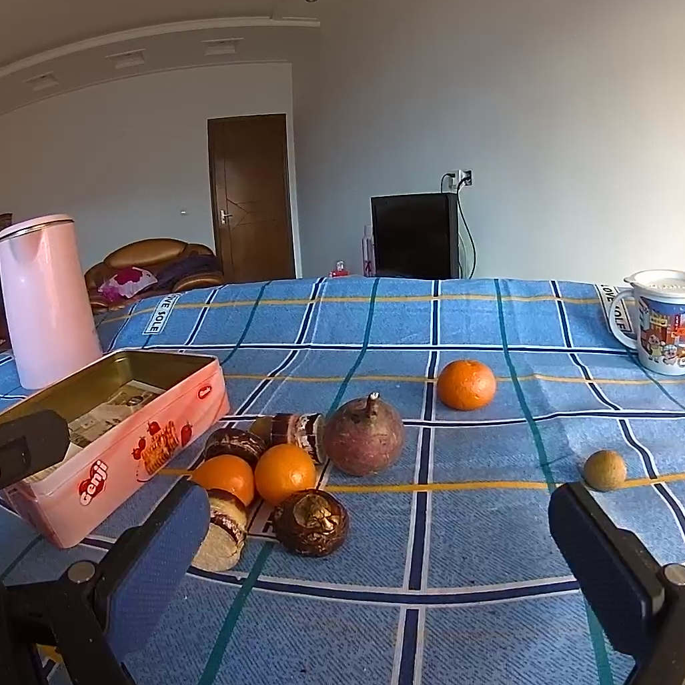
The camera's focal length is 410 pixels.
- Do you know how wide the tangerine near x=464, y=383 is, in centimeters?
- 4.8 centimeters
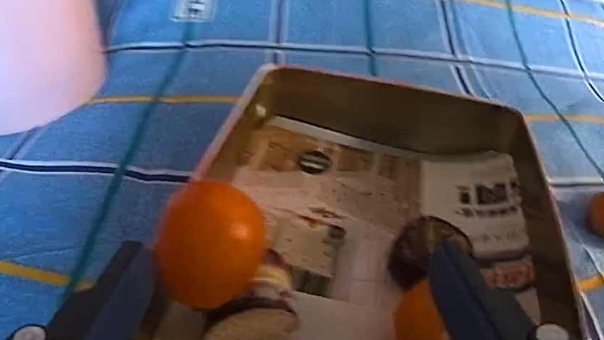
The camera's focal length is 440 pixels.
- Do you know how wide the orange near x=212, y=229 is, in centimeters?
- 3.2 centimeters
